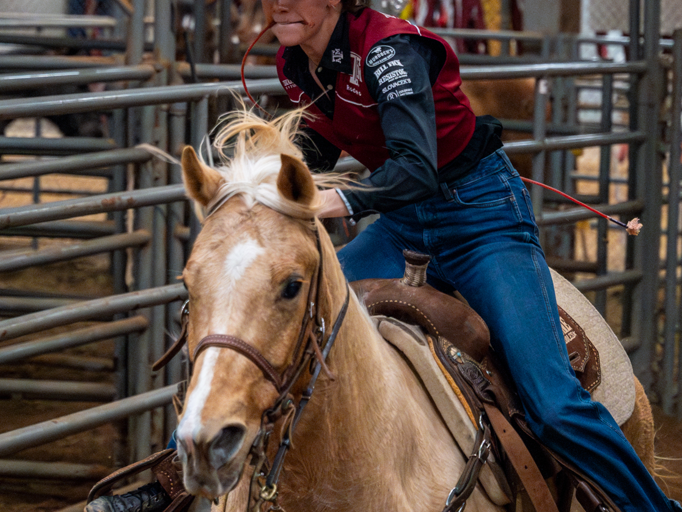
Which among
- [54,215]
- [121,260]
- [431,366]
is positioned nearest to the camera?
[431,366]

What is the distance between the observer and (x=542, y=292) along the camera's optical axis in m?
6.01

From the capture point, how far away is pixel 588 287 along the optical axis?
12480 mm

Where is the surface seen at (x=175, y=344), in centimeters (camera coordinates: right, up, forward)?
(-31, -17, 467)

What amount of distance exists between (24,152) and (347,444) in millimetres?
8108

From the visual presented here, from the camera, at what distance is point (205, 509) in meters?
9.23

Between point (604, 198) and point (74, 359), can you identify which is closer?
point (74, 359)

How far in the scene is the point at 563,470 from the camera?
603 cm

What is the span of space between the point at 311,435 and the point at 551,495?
1.13m

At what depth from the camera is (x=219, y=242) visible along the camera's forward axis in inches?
170

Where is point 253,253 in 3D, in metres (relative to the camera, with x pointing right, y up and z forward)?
(-0.15, 0.00, 4.26)

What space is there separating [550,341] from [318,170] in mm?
692

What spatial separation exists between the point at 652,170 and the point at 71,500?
13.8ft

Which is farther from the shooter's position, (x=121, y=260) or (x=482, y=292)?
(x=121, y=260)

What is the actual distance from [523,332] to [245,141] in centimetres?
123

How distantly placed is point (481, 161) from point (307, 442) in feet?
4.89

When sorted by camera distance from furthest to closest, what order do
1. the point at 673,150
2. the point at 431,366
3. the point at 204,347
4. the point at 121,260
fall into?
the point at 673,150 → the point at 121,260 → the point at 431,366 → the point at 204,347

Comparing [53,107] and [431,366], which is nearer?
[431,366]

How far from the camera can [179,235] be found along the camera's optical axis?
909cm

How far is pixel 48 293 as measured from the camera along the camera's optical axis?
13716 mm

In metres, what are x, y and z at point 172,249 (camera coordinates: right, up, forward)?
(-0.62, 0.02, 9.09)

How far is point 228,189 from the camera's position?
14.9ft

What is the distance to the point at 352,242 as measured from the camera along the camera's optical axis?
6625 mm
